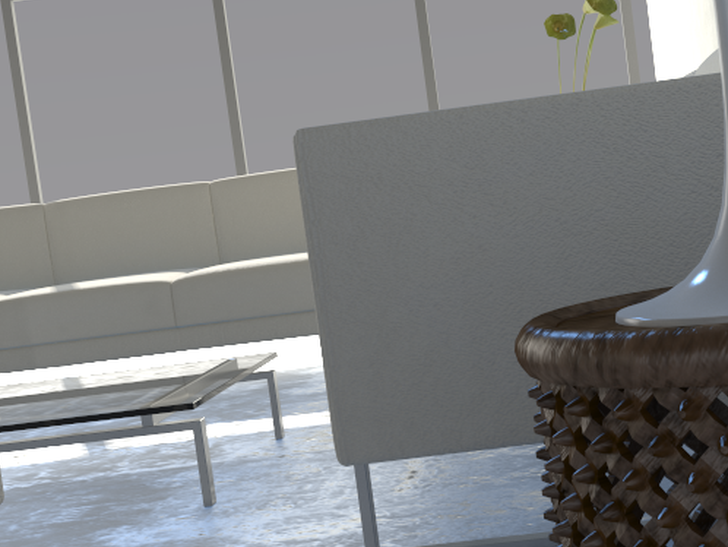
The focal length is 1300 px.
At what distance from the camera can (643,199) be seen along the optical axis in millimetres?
1610

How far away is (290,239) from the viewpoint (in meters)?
4.32

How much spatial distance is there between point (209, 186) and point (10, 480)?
1.67m

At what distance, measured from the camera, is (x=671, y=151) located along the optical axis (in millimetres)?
1602

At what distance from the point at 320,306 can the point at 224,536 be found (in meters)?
0.56

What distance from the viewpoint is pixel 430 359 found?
65.3 inches

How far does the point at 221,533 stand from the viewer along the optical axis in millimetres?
2082

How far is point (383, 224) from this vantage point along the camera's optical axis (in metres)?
1.66

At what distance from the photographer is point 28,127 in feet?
21.1

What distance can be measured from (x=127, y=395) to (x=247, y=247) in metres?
1.87

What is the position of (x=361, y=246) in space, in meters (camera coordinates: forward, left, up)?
(1.66, 0.00, 0.03)

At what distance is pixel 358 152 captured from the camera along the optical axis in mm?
1655

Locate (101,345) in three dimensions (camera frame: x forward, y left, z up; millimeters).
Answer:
(3809, 754, -209)

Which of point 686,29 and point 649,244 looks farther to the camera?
point 686,29

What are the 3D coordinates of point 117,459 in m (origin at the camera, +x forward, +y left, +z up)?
(2.95, 0.55, -0.42)

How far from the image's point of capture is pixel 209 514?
2237 millimetres

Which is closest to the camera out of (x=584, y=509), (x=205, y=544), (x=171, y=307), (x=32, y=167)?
(x=584, y=509)

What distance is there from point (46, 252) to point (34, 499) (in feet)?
6.37

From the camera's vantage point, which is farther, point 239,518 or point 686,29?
point 686,29

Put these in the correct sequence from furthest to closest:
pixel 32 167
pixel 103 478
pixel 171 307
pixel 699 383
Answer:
pixel 32 167
pixel 171 307
pixel 103 478
pixel 699 383

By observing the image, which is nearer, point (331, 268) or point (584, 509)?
point (584, 509)

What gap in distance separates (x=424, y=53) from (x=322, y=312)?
463cm

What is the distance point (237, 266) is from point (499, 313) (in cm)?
218
